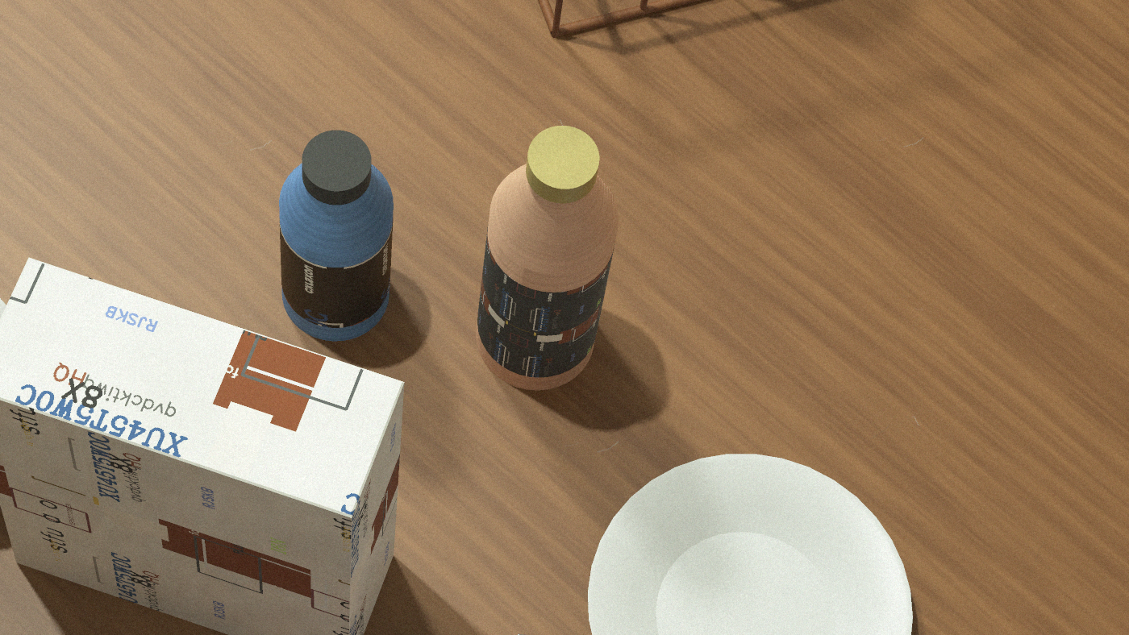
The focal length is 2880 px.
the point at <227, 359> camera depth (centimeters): 113
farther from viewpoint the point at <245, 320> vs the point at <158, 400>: point at <245, 320>
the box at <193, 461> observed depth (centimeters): 111
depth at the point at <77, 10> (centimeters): 141
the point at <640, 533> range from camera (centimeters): 130
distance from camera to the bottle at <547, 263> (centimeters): 123
